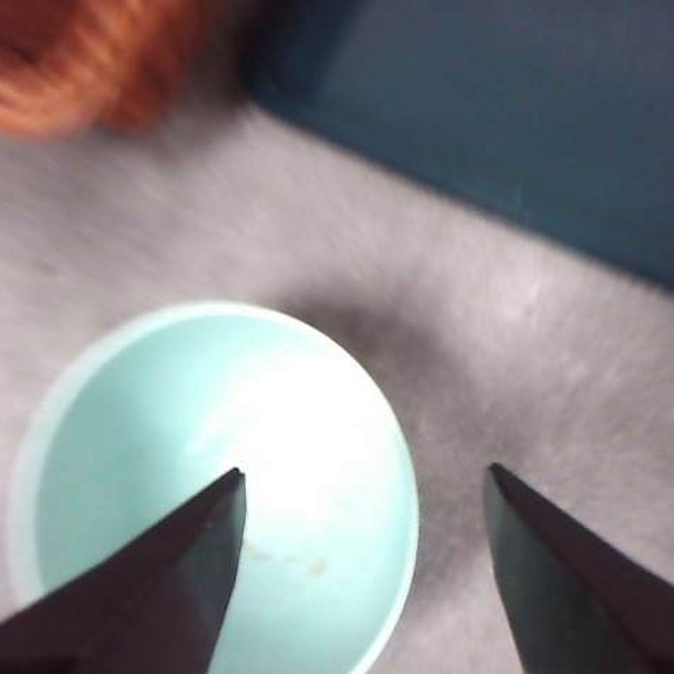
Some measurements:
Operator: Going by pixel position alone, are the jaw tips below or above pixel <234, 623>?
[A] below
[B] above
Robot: B
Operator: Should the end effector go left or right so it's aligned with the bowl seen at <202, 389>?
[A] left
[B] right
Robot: A
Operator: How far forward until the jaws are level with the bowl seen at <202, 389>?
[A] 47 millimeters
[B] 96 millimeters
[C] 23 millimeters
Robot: B
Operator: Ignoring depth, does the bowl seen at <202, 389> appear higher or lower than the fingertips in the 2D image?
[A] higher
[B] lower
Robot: A
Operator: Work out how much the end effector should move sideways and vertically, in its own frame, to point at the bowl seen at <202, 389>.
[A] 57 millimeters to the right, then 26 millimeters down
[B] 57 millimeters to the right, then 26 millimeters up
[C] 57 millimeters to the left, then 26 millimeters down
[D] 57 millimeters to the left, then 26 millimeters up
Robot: C
